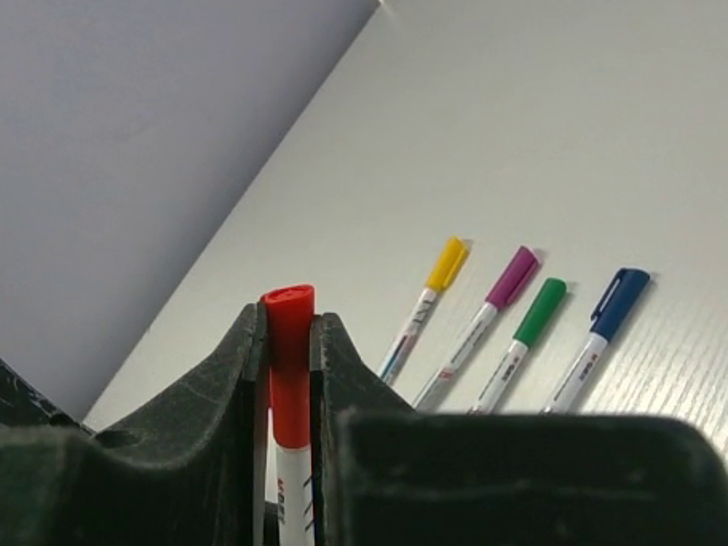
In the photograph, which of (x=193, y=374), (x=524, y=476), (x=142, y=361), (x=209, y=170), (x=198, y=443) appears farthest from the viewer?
(x=209, y=170)

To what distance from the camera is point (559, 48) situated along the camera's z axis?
496 millimetres

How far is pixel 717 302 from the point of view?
0.299 meters

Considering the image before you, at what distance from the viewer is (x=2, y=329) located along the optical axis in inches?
26.12

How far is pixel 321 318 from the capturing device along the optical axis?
0.134 meters

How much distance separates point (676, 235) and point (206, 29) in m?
0.611

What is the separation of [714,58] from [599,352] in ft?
0.671

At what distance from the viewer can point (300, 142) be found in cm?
73.3

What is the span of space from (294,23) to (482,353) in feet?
1.978

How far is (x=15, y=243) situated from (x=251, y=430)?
66.8cm

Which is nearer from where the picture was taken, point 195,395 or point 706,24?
point 195,395

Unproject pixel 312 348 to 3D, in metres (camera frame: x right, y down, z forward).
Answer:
(-0.011, 0.016, 0.130)

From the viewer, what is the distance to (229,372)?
0.329 feet

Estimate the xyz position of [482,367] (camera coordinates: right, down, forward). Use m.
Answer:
(0.067, 0.054, 0.367)

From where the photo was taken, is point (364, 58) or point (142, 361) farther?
point (364, 58)

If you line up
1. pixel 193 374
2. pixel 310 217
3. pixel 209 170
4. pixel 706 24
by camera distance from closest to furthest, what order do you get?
pixel 193 374 → pixel 706 24 → pixel 310 217 → pixel 209 170

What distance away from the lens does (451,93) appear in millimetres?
567

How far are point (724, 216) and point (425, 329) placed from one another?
0.180 meters

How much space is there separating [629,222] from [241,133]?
0.553 m

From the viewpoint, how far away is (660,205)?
351mm

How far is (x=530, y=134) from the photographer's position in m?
0.459

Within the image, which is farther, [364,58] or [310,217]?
[364,58]

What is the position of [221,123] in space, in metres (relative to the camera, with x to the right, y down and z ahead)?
(-0.181, -0.188, 0.775)
